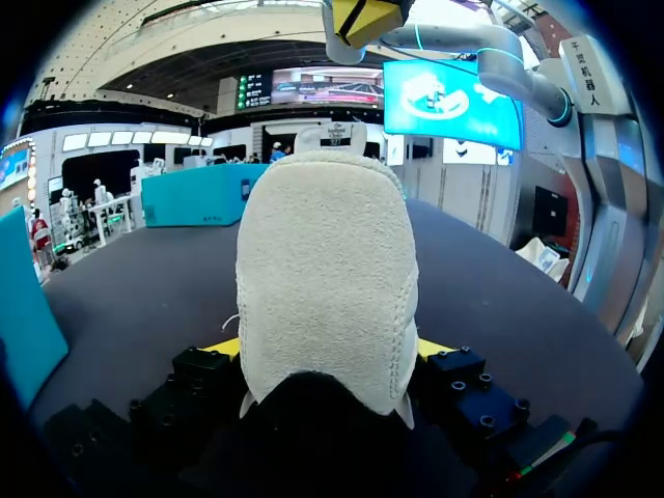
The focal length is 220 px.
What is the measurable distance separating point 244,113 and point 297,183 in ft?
21.88

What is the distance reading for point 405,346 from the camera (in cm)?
6.7

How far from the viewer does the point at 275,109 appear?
4.86 metres

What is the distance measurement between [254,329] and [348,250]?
40 millimetres

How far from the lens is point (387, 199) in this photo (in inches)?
2.68

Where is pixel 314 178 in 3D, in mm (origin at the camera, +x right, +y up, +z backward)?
(-5, 24, -68)

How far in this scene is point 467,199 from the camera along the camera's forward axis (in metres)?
3.43

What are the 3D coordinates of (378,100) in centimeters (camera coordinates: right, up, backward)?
(115.8, 371.5, -425.6)

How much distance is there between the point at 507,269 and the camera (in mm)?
283

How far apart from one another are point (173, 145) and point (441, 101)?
6745mm

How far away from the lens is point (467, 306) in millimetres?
196

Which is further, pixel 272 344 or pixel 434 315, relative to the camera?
pixel 434 315

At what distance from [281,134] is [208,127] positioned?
2.46m

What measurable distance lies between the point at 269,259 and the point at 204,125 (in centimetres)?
733.7

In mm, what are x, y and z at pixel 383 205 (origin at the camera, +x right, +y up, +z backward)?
(17, 15, -68)

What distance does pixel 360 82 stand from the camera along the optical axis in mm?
4115

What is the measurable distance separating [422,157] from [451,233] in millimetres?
5160

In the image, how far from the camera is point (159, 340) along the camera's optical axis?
0.426 feet

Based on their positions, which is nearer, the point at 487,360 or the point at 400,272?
the point at 400,272

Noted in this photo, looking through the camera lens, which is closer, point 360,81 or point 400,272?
point 400,272

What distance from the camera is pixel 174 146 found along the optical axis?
4.67 m

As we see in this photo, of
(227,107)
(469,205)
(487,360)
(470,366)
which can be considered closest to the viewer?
(470,366)

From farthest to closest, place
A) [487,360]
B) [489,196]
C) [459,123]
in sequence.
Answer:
[489,196] > [459,123] > [487,360]
